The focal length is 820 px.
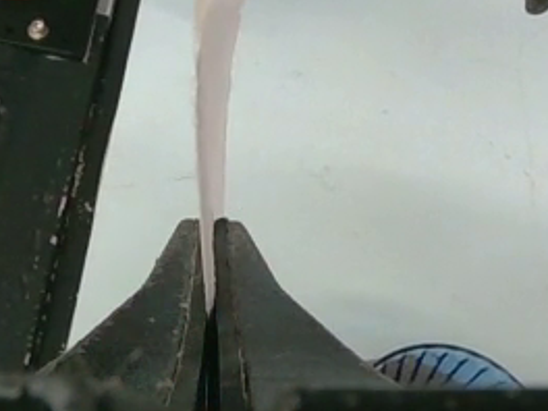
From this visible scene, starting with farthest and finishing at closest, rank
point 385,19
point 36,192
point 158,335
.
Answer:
point 385,19 → point 36,192 → point 158,335

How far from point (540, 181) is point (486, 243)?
71mm

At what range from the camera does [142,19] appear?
59.6 cm

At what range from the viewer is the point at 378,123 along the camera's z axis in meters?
0.608

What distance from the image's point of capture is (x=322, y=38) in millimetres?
623

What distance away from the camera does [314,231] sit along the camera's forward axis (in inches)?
22.33

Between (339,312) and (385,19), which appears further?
(385,19)

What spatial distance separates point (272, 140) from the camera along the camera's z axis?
585 millimetres

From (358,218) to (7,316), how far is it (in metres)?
0.245

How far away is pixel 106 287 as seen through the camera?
0.525 metres

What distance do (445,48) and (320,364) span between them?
590 millimetres

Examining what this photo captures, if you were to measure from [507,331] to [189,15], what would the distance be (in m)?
0.321

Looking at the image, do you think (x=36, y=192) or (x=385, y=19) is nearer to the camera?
(x=36, y=192)

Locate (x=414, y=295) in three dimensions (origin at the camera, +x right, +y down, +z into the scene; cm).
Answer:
(9.5, 6.0, 56.7)

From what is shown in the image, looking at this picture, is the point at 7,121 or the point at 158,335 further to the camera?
the point at 7,121

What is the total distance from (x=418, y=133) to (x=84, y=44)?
0.254m

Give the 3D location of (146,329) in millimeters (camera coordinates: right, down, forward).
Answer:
(-15, 14, 94)

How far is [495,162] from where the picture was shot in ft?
2.026

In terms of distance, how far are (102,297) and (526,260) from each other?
0.299 metres

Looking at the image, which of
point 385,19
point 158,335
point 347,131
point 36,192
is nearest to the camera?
point 158,335

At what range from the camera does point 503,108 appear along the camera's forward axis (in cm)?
63.6

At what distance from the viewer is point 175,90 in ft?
1.910

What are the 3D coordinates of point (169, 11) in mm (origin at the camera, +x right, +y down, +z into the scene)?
(-80, -147, 604)
